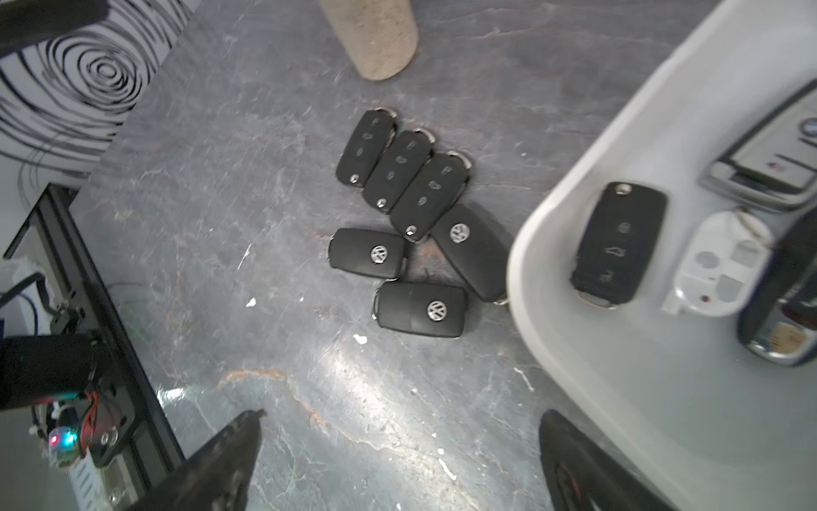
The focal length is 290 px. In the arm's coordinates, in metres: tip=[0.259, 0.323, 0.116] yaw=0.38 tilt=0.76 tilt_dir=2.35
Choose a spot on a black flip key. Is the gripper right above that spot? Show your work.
Black flip key: at (619, 243)
Where the gripper would land: (456, 370)
Gap right in the image ≈ 0.096 m
Gap up in the image ≈ 0.069 m
Image right, in the arm's axes = (cos(yaw), sin(yaw)) = (cos(0.38), sin(0.38)) = (0.929, 0.371)
Image up, in the arm's axes = (-sin(yaw), cos(yaw)) = (-0.371, 0.929)
Move = gap right × image right + gap up × image up = 0.096 × (0.929, 0.371) + 0.069 × (-0.371, 0.929) = (0.064, 0.100) m
Goal = tip + move = (0.259, 0.323) + (0.064, 0.100) = (0.323, 0.423) m
Length of the move = √(0.064² + 0.100²) = 0.119 m
Lined up (within 0.02 m)? 0.119 ≥ 0.02, so no
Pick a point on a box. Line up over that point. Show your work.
Box: at (641, 397)
Where the gripper would land: (456, 370)
Gap right in the image ≈ 0.101 m
Gap up in the image ≈ -0.007 m
Image right, in the arm's axes = (cos(yaw), sin(yaw)) = (cos(0.38), sin(0.38)) = (0.929, 0.371)
Image up, in the arm's axes = (-sin(yaw), cos(yaw)) = (-0.371, 0.929)
Move = gap right × image right + gap up × image up = 0.101 × (0.929, 0.371) + (-0.007) × (-0.371, 0.929) = (0.096, 0.031) m
Goal = tip + move = (0.259, 0.323) + (0.096, 0.031) = (0.355, 0.354) m
Length of the move = √(0.096² + 0.031²) = 0.101 m
Lined up already (within 0.02 m)? 0.101 ≥ 0.02, so no
